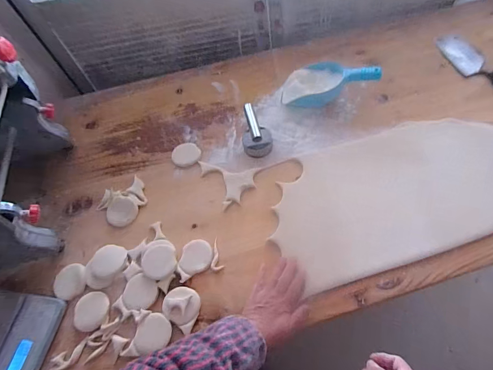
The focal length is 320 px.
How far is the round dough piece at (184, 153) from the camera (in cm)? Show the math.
Opposite edges: (171, 154), (201, 154)
Actual size ≈ 7.8 cm
Apparent size = 201 - 171 = 30 px
Depth = focal length × actual size / apparent size = 320 × 7.8 / 30 = 83.2 cm
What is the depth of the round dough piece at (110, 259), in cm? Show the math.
Opposite edges: (87, 264), (126, 264)
Actual size ≈ 8.1 cm
Apparent size = 126 - 87 = 39 px
Depth = focal length × actual size / apparent size = 320 × 8.1 / 39 = 66.5 cm
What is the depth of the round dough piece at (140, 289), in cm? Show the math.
Opposite edges: (139, 273), (139, 310)
Actual size ≈ 7.6 cm
Apparent size = 310 - 273 = 37 px
Depth = focal length × actual size / apparent size = 320 × 7.6 / 37 = 65.7 cm
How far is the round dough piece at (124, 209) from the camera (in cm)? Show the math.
Opposite edges: (121, 194), (121, 228)
Actual size ≈ 7.8 cm
Apparent size = 228 - 194 = 34 px
Depth = focal length × actual size / apparent size = 320 × 7.8 / 34 = 73.4 cm
